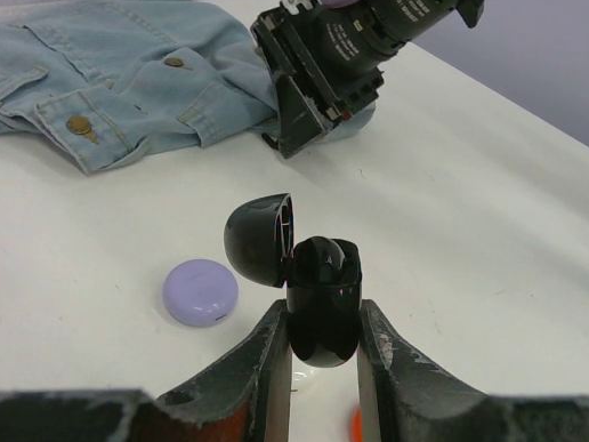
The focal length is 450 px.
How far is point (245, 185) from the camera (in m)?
0.398
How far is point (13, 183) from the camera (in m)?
0.334
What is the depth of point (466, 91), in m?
0.658
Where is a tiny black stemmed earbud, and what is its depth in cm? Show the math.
Location: (321, 274)
Endpoints: (254, 200), (356, 344)
Apparent size = sqrt((356 - 254)^2 + (344 - 200)^2) = 176 px
Actual size ≈ 4.7 cm
Depth = focal length * actual size / apparent size = 450 * 4.7 / 176 = 12.0 cm
